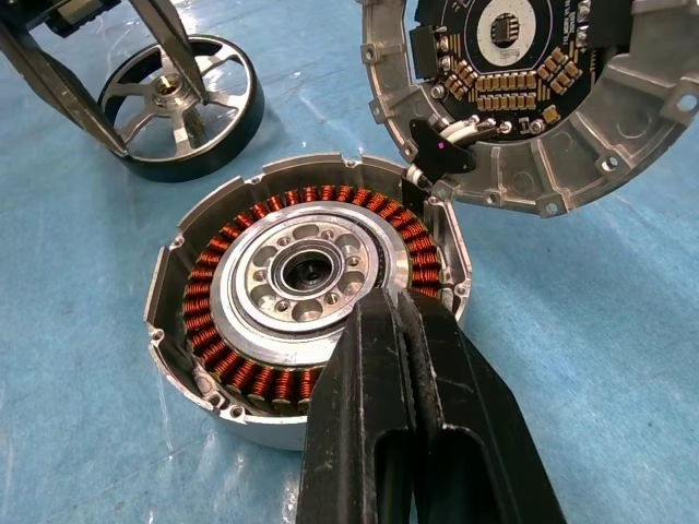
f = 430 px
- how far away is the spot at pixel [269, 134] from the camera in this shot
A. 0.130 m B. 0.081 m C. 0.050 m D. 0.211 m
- D.
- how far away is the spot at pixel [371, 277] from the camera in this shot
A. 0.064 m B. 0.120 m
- B.
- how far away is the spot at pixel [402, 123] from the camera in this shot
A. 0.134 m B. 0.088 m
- A.
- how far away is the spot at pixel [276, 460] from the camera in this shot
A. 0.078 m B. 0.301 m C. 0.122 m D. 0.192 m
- C.
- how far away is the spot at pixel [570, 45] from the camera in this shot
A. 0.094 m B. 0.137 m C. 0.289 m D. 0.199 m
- A.
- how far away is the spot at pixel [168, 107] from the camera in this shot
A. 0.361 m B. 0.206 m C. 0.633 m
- B.
